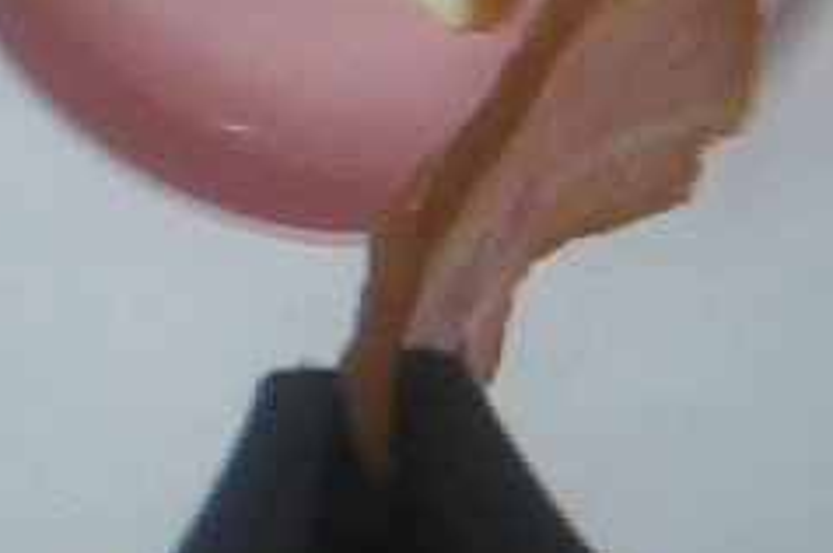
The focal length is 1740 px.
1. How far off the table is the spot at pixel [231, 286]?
0.0 centimetres
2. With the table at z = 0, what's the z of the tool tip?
23.4 centimetres
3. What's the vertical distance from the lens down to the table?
34.1 centimetres
